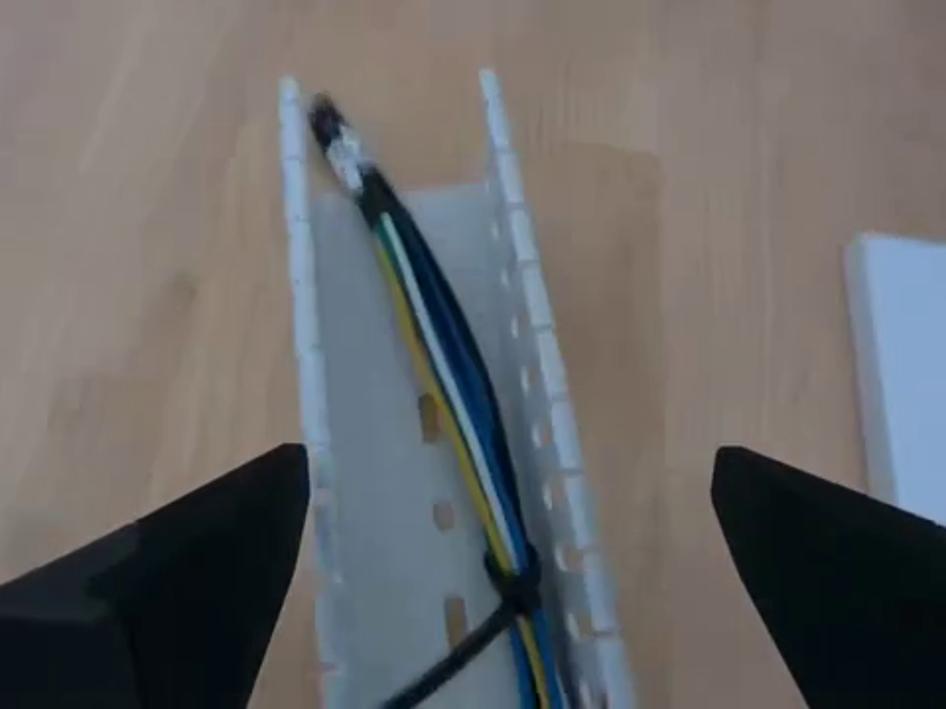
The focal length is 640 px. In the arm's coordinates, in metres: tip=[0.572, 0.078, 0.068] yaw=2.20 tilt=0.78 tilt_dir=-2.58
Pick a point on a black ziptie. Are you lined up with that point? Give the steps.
Black ziptie: at (509, 587)
Spot straight below the gripper: (490, 523)
Error right in the image ~ 0.004 m
Error up in the image ~ -0.014 m
Image right, in the arm's axes = (cos(yaw), sin(yaw)) = (cos(2.20), sin(2.20)) = (-0.589, 0.808)
Image up, in the arm's axes = (-sin(yaw), cos(yaw)) = (-0.808, -0.589)
Move = error right * image right + error up * image up = 0.004 * (-0.589, 0.808) + (-0.014) * (-0.808, -0.589) = (0.009, 0.011) m
New position = tip + move = (0.572, 0.078) + (0.009, 0.011) = (0.581, 0.089) m
Distance to move = sqrt(0.009**2 + 0.011**2) = 0.014 m
Lined up (within 0.02 m)? 0.014 < 0.02, so yes
